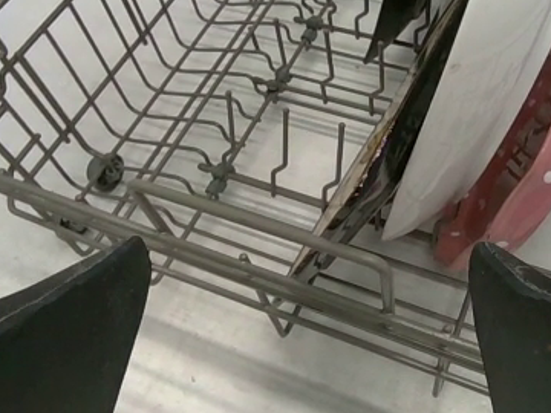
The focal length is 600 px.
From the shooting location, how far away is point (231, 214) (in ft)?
0.920

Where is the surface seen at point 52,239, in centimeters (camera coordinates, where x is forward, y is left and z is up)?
(53.7, 19.1, -2.8)

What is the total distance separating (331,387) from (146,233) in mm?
180

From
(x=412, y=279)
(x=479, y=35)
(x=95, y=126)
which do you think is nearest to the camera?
(x=479, y=35)

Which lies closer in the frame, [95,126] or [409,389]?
[409,389]

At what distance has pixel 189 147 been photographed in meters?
0.519

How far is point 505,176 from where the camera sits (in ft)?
1.024

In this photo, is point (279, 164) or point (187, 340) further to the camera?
point (279, 164)

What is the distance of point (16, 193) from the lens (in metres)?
0.380

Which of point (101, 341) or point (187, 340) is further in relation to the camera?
point (187, 340)

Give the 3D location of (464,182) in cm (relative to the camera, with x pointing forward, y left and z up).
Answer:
(29.6, -9.6, 1.2)

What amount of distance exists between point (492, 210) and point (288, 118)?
245 millimetres

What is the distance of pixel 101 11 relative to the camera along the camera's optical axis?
2.300 ft

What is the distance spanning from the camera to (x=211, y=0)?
26.49 inches

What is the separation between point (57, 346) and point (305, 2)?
1.768ft

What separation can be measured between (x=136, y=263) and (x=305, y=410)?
0.999 ft

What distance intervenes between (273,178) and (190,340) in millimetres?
141

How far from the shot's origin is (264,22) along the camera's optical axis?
589 mm

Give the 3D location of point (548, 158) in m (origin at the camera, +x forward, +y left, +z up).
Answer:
(0.282, -0.134, 0.024)

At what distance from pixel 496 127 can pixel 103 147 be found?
0.417 metres

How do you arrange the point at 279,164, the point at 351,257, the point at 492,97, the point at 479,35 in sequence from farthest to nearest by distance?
1. the point at 279,164
2. the point at 351,257
3. the point at 492,97
4. the point at 479,35

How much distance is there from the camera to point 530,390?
10.5 centimetres

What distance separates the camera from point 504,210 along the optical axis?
29.9 cm
